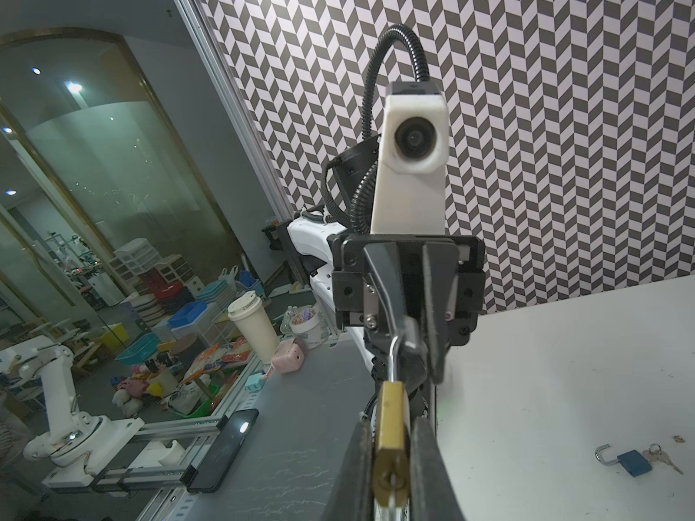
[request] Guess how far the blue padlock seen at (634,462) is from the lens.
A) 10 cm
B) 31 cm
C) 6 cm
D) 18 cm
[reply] B
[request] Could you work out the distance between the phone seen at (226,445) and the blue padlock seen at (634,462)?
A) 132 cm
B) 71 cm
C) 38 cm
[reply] B
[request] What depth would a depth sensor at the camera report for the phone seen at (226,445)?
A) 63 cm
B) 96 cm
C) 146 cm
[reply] A
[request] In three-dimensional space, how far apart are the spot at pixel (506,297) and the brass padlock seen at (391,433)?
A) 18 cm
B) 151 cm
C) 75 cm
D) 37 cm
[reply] C
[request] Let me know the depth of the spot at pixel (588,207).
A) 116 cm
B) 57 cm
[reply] B
